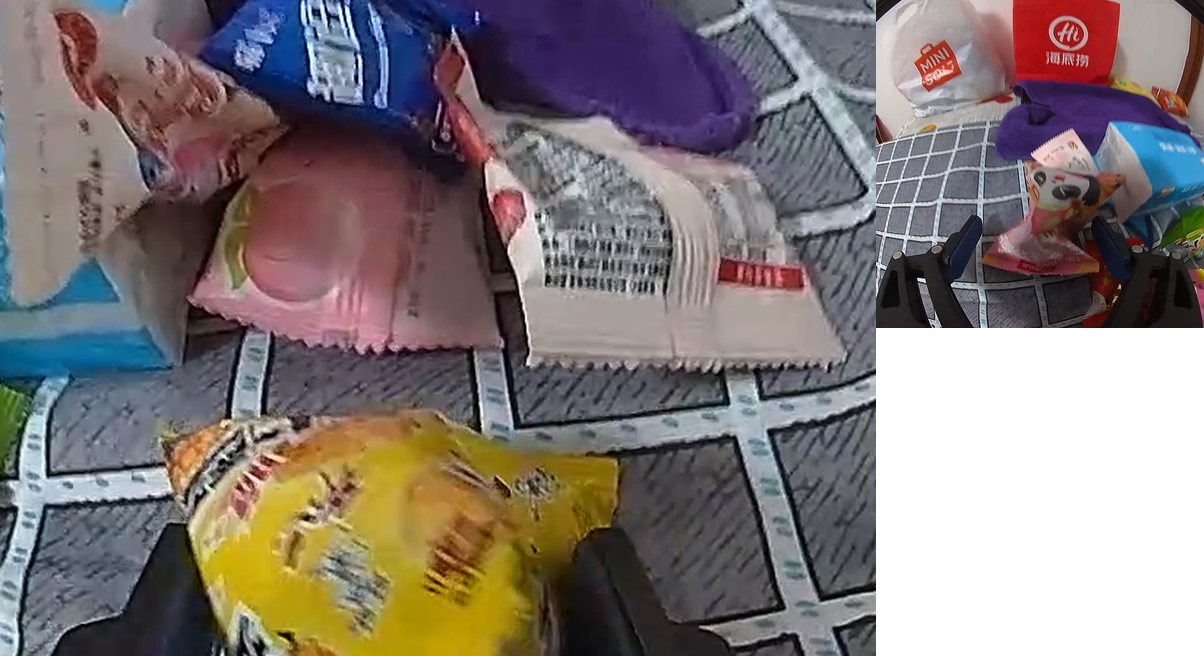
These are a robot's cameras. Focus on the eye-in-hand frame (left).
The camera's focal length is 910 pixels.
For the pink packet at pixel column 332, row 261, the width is 49 mm.
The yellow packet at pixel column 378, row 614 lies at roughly 78 mm from the camera.
